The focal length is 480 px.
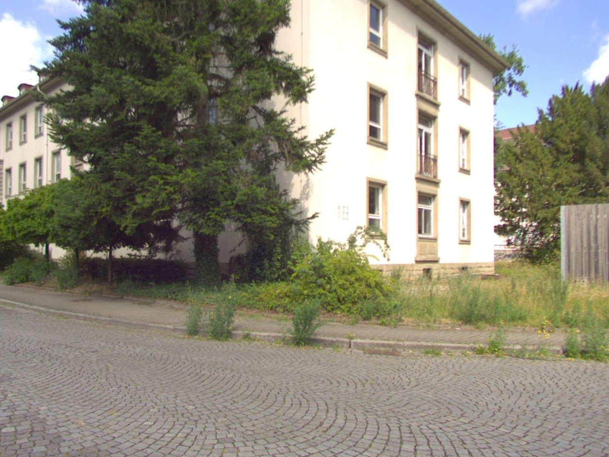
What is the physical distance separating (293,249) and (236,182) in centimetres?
398

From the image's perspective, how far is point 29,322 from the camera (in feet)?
33.8

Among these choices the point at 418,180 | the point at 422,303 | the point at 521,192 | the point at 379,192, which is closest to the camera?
the point at 422,303

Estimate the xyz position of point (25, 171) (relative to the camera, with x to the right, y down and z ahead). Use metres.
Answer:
(-19.56, -3.92, 31.25)

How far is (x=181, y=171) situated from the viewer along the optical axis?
1184 centimetres

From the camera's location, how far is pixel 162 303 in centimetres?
1277

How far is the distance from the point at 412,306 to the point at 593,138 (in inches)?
896

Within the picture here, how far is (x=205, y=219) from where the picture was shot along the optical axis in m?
11.6

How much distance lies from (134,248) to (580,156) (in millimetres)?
26531

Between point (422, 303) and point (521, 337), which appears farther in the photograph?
point (422, 303)

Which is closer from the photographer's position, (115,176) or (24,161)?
(115,176)

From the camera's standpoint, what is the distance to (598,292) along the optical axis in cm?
1143

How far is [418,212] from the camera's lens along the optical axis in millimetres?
21212

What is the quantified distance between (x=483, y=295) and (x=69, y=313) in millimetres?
9820

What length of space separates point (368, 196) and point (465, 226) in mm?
9561

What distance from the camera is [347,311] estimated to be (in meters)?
10.7

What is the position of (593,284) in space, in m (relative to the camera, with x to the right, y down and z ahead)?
(7.47, 1.43, 13.53)

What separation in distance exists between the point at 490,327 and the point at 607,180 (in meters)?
22.3

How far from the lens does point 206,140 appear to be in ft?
39.3

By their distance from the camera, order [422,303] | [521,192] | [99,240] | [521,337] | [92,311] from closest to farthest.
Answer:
[521,337], [422,303], [92,311], [99,240], [521,192]

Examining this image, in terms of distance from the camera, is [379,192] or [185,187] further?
[379,192]

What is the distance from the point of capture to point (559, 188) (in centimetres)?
3060

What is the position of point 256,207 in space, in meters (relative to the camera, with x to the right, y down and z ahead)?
(-1.22, -0.50, 11.91)
